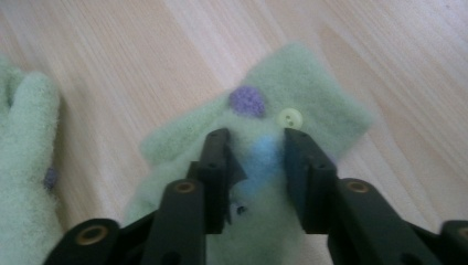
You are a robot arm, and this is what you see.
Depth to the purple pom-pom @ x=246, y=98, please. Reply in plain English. Seen from the camera, the purple pom-pom @ x=246, y=98 lies at a depth of 3.9 inches.
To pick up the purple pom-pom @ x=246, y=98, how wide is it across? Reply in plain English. The real-world width of the purple pom-pom @ x=246, y=98 is close to 0.5 inches.
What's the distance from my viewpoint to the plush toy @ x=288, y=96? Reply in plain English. The image puts the plush toy @ x=288, y=96 at a depth of 4.1 inches.
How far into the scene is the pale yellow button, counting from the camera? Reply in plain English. The camera depth at the pale yellow button is 4.0 inches.
